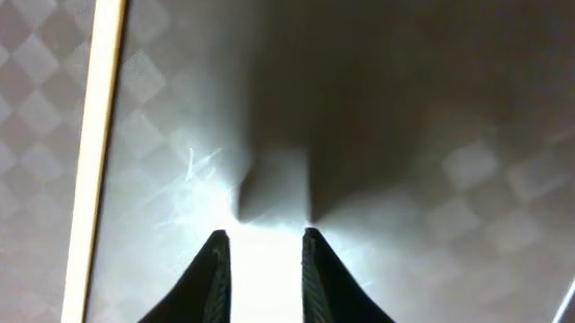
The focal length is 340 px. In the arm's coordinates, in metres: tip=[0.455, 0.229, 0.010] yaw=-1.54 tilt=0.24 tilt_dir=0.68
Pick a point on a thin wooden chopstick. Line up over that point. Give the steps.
Thin wooden chopstick: pixel (81, 246)
Going straight down, the gripper lands at: (278, 229)
Offset right in the image ≈ -0.073 m
Offset up in the image ≈ -0.014 m
Image right, in the arm's axes = (cos(yaw), sin(yaw)) = (cos(-1.54), sin(-1.54)) = (0.031, -1.000)
Image up, in the arm's axes = (-sin(yaw), cos(yaw)) = (1.000, 0.031)
Move = offset right * image right + offset up * image up = -0.073 * (0.031, -1.000) + (-0.014) * (1.000, 0.031) = (-0.016, 0.073) m
New position = tip + move = (0.455, 0.229) + (-0.016, 0.073) = (0.439, 0.302) m
Distance to move = sqrt((-0.016)^2 + 0.073^2) = 0.075 m
Lined up before the move (within 0.02 m)? 0.075 >= 0.02, so no
